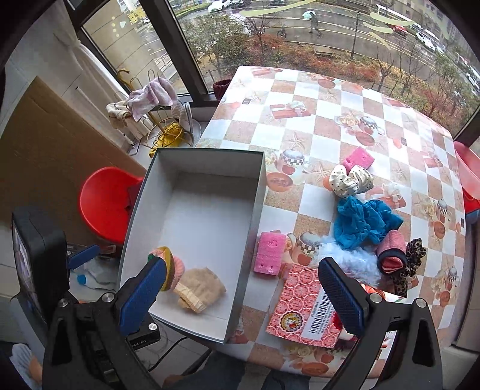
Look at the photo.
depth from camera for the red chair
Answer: 57.8 cm.
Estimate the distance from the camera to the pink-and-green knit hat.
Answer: 29.8 cm.
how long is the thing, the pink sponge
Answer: 7.1 cm.
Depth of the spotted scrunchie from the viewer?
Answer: 27.1 cm.
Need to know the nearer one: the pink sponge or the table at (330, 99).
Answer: The pink sponge.
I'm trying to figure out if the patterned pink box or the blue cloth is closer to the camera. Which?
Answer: The patterned pink box.
